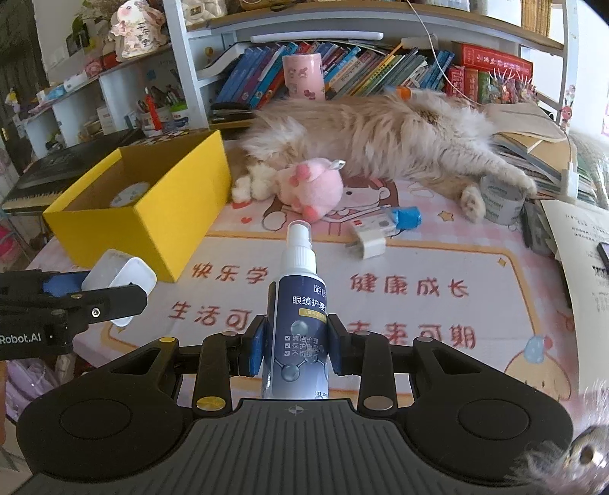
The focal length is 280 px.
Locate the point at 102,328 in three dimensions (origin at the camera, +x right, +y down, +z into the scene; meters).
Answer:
(-0.235, 0.093, 0.283)

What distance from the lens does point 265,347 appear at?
119 mm

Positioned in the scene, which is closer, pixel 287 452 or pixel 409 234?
pixel 287 452

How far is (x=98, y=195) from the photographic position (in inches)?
16.11

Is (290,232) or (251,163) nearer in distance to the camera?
(290,232)

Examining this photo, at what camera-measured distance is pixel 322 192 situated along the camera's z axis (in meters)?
0.357

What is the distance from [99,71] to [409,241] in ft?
3.399

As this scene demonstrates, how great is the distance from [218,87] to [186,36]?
19.1 cm

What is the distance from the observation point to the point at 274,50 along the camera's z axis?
0.562 m

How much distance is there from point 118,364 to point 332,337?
0.258 ft

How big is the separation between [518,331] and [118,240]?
45.7 centimetres

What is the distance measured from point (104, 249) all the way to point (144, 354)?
318 millimetres

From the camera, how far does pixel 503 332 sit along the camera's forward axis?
0.224 metres

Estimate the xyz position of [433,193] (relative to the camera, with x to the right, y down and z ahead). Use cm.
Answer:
(22.2, -9.5, 40.8)

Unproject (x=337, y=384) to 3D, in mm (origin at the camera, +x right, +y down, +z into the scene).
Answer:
(36, 110, 218)

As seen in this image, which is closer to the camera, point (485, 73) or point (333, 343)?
point (333, 343)

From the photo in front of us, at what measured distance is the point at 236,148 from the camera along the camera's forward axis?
18.79 inches

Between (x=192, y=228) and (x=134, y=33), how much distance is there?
0.603 meters

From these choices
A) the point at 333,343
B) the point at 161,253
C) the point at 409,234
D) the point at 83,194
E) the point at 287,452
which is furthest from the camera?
the point at 83,194

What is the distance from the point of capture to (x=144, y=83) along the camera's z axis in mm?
839

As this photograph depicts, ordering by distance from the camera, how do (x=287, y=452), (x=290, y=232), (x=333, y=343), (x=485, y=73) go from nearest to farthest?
(x=287, y=452)
(x=333, y=343)
(x=290, y=232)
(x=485, y=73)

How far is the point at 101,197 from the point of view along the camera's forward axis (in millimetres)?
416

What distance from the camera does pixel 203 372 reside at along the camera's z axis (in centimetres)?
6.9
